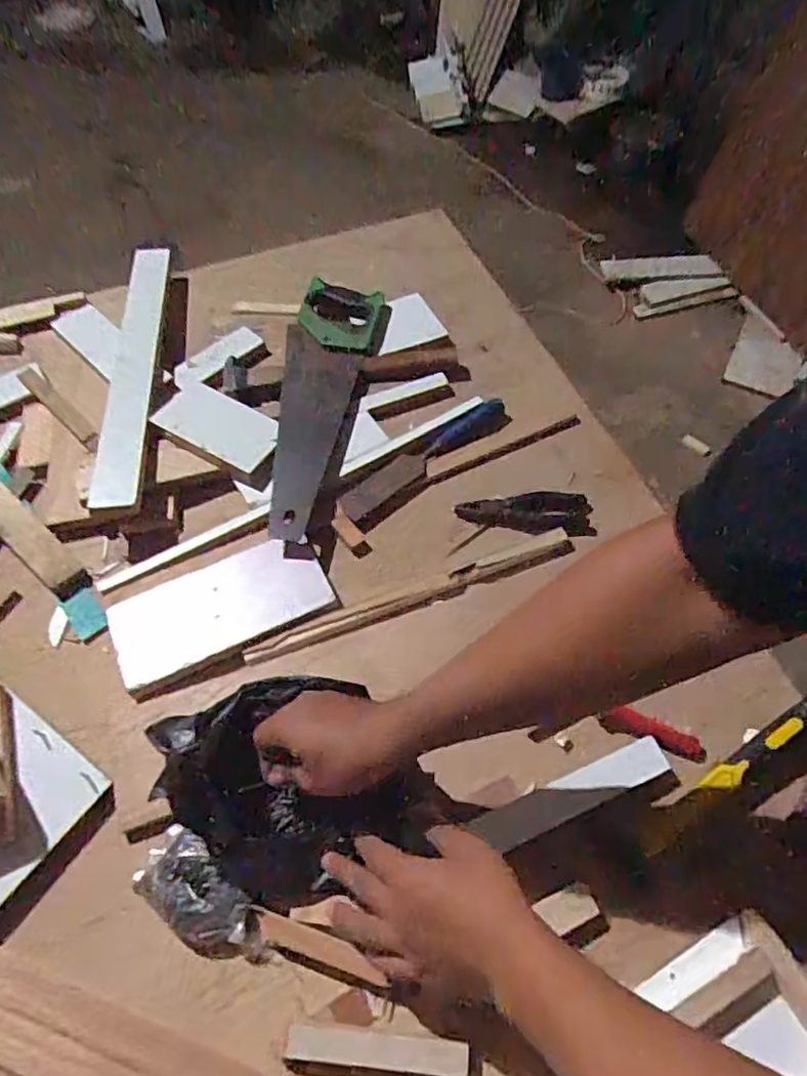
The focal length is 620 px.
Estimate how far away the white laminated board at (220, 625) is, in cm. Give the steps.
Opposite edges: (116, 654), (321, 567)
Physical size across the line of sight ~ 23.3 cm
Apparent size = sqrt((321 - 116)**2 + (654 - 567)**2) = 223 px
Depth = focal length * physical size / apparent size = 620 * 23.3 / 223 = 64.8 cm
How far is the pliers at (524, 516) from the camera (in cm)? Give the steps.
Opposite edges: (453, 508), (590, 515)
Physical size across the line of sight ~ 15.8 cm
Apparent size = sqrt((590 - 453)**2 + (515 - 508)**2) = 137 px
Depth = focal length * physical size / apparent size = 620 * 15.8 / 137 = 71.5 cm
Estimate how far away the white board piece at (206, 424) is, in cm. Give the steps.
Opposite edges: (165, 402), (272, 456)
Physical size across the line of sight ~ 14.3 cm
Apparent size = sqrt((272 - 165)**2 + (456 - 402)**2) = 120 px
Depth = focal length * physical size / apparent size = 620 * 14.3 / 120 = 73.9 cm
